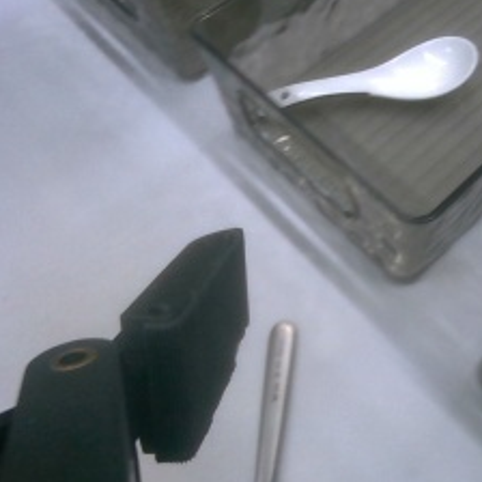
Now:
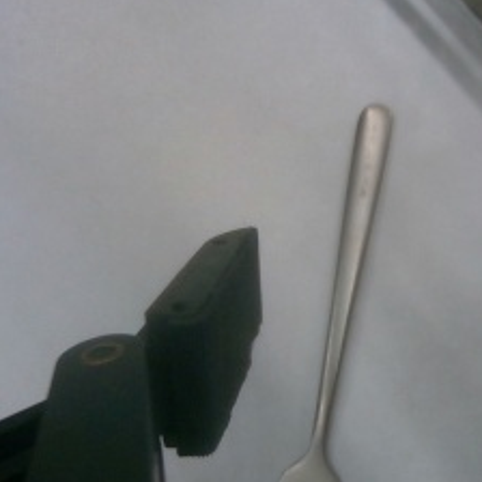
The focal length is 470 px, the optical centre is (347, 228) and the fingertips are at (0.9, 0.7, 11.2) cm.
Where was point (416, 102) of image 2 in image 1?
[315, 314]
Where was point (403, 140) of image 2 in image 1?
[307, 348]
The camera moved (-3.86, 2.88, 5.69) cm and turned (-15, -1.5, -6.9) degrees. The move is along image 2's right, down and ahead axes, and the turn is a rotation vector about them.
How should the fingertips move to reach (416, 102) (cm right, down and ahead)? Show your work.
Match in image 1: (315, 314)
Lens distortion: small
Without the rotation = (315, 314) rotated by (15, 1.5, 6.9) degrees = (325, 187)
Parallax in x = 325 - 416 = -91 px
Pixels from centre = 325 - 347 = -22 px
Depth = (focal length * move right - pixels from centre * move ahead) / parallax = (470 * (-3.86) - (-22) * 5.69) / (-91) = (-1814.2 - (-125.18)) / (-91) = -1689.02 / (-91) = 18.6 cm
Right of the camera = (x - centre x) * depth / focal length = (416 - 347) * 18.6 / 470 = 2.7 cm
Down from the camera = (y - centre y) * depth / focal length = (102 - 228) * 18.6 / 470 = -5.0 cm
Offset = (right, down, depth) - fingertips = (2.7, -5.0, 18.6) - (0.9, 0.7, 11.2) = (1.8, -5.7, 7.4) cm
Between the fingers? no
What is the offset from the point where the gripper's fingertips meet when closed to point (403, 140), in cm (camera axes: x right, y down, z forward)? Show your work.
Match in image 1: (307, 348)
Lens distortion: small
Without the rotation = (307, 348) rotated by (15, 1.5, 6.9) degrees = (314, 218)
Parallax in x = 314 - 403 = -89 px
Pixels from centre = 314 - 347 = -33 px
Depth = (focal length * move right - pixels from centre * move ahead) / parallax = (470 * (-3.86) - (-33) * 5.69) / (-89) = (-1814.2 - (-187.77)) / (-89) = -1626.43 / (-89) = 18.3 cm
Right of the camera = (x - centre x) * depth / focal length = (403 - 347) * 18.3 / 470 = 2.2 cm
Down from the camera = (y - centre y) * depth / focal length = (140 - 228) * 18.3 / 470 = -3.4 cm
Offset = (right, down, depth) - fingertips = (2.2, -3.4, 18.3) - (0.9, 0.7, 11.2) = (1.3, -4.1, 7.1) cm
Between the fingers? no
